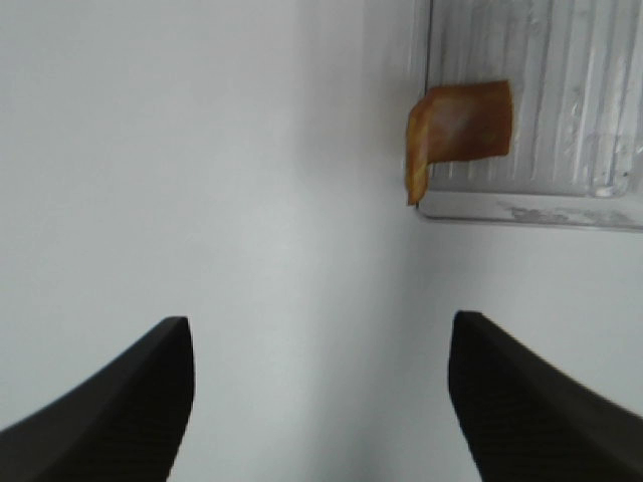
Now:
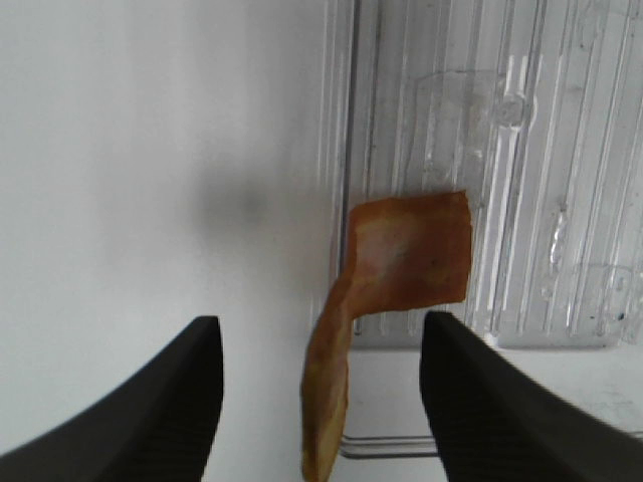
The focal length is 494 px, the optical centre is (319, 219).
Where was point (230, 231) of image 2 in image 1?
[354, 109]
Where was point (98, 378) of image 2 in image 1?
[272, 203]
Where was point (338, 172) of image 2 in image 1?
[422, 70]
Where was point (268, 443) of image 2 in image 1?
[373, 255]
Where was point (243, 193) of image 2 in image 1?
[363, 85]
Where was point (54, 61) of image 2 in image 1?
out of view
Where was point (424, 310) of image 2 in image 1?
[480, 161]
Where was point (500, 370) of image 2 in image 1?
on the gripper
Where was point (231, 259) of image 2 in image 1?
[354, 128]
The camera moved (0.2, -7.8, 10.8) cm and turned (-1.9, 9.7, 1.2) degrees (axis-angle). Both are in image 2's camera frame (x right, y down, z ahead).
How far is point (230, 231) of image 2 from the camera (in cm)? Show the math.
Match in image 1: (354, 109)
Lens distortion: small
Without the rotation = (354, 109) rotated by (1.9, -9.7, -1.2) degrees = (268, 91)
Parallax in y = 91 - 231 = -140 px
Pixels from centre = 91 - 219 = -128 px
Depth = (focal length * move down - pixels from centre * move ahead) / parallax = (494 * (-7.8) - (-128) * 10.8) / (-140) = (-3853.2 - (-1382.4)) / (-140) = -2470.8 / (-140) = 17.6 cm
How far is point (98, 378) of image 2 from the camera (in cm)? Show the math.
Match in image 1: (272, 203)
Lens distortion: small
Without the rotation = (272, 203) rotated by (1.9, -9.7, -1.2) degrees = (185, 188)
Parallax in y = 188 - 378 = -190 px
Pixels from centre = 188 - 219 = -31 px
Depth = (focal length * move down - pixels from centre * move ahead) / parallax = (494 * (-7.8) - (-31) * 10.8) / (-190) = (-3853.2 - (-334.8)) / (-190) = -3518.4 / (-190) = 18.5 cm
